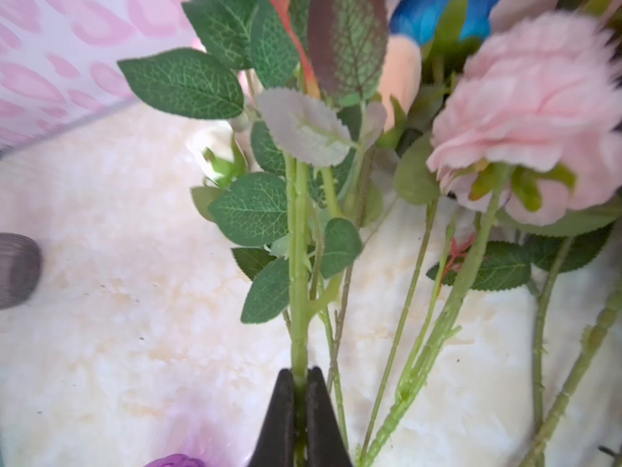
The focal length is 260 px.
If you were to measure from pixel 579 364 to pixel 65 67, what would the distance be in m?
0.571

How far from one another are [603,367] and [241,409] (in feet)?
0.813

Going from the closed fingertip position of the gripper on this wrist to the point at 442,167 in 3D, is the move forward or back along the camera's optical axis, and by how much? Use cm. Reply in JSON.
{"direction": "forward", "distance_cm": 4.8}

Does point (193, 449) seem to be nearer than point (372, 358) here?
No

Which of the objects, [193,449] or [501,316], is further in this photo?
[193,449]

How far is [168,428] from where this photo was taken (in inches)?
9.67

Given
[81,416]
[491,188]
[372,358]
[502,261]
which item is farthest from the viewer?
[81,416]

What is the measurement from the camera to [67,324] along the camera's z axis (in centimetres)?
32.1

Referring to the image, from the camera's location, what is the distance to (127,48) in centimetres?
30.8

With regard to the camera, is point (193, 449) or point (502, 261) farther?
point (193, 449)

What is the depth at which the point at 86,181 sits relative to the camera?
0.356 metres

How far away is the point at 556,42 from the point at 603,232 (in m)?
0.104

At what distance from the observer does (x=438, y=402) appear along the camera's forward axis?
0.589 feet

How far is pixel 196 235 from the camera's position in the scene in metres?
0.272

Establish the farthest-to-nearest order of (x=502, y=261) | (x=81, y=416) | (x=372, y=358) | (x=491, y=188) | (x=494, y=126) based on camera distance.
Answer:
(x=81, y=416) → (x=372, y=358) → (x=502, y=261) → (x=491, y=188) → (x=494, y=126)

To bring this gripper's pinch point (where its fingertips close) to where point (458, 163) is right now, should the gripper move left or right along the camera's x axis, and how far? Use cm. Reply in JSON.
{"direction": "right", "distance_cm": 7.5}

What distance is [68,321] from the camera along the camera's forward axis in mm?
321

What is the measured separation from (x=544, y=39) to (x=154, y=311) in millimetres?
357

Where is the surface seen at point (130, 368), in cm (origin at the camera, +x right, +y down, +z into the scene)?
(-19.9, 13.9, 27.4)

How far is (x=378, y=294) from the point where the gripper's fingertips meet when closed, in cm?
12.3

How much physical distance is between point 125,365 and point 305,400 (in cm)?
29.7

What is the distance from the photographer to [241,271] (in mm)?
247

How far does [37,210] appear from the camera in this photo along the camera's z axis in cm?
38.9

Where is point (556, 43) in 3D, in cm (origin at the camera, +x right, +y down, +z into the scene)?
(11.3, -8.2, 12.7)

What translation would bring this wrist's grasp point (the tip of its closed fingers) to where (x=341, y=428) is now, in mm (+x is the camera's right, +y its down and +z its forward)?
(28, 84, 100)

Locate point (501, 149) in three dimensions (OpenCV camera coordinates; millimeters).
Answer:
(80, -33, 114)

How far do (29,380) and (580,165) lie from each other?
57.5 centimetres
